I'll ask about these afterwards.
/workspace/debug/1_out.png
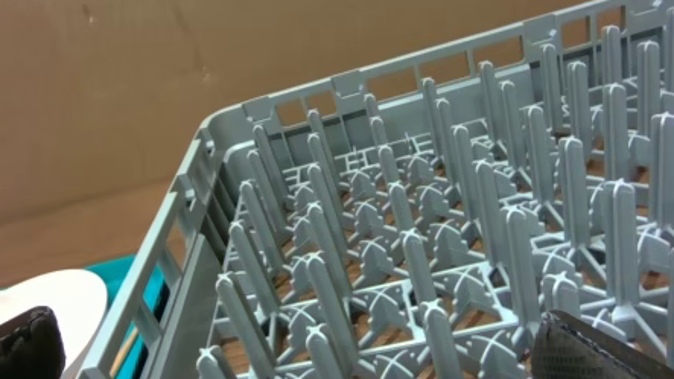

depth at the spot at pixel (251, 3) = 539 mm
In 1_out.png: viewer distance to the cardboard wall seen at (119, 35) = 547 mm
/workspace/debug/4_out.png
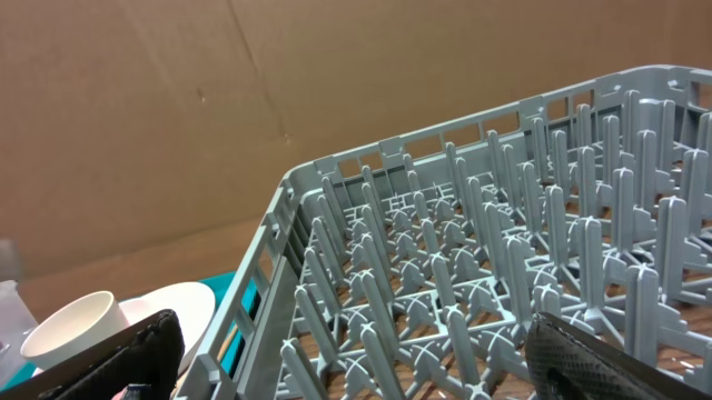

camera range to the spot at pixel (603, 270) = 269 mm
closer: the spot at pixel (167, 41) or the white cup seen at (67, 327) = the white cup seen at (67, 327)
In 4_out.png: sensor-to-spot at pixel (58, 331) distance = 320 mm
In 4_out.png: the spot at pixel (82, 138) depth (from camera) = 608 mm
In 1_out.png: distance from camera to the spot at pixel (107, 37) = 548 mm
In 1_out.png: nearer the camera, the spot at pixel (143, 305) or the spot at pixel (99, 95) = the spot at pixel (143, 305)
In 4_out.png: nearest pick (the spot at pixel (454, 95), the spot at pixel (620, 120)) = the spot at pixel (620, 120)
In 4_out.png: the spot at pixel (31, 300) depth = 663 mm
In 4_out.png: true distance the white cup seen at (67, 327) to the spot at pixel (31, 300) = 485 mm
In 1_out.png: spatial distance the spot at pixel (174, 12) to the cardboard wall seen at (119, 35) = 73 mm
